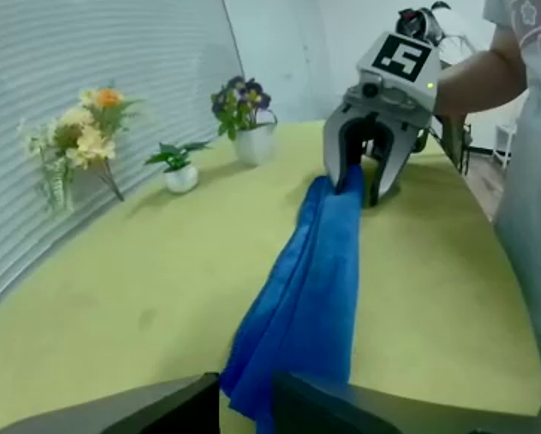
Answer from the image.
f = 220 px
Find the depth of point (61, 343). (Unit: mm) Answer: 133
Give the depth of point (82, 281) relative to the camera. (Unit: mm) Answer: 211
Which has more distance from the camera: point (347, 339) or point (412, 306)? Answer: point (412, 306)
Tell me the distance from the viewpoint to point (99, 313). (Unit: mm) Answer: 163
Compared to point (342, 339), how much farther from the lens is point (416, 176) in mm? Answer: 181
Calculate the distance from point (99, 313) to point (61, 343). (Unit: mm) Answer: 48
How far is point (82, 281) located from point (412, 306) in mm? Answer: 337
